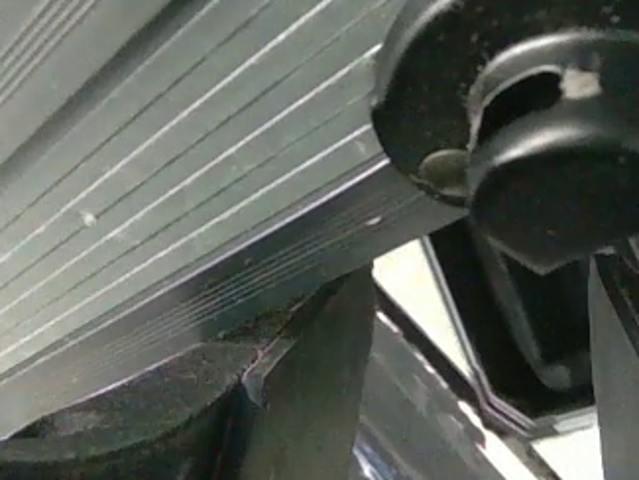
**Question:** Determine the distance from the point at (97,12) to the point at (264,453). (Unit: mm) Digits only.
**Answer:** 45

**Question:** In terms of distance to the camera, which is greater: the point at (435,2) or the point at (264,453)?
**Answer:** point at (264,453)

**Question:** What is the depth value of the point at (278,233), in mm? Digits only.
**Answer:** 105

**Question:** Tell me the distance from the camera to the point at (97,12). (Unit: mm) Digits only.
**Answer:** 85

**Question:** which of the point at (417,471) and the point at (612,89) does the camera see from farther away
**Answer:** point at (417,471)

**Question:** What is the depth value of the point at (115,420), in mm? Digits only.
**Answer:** 82

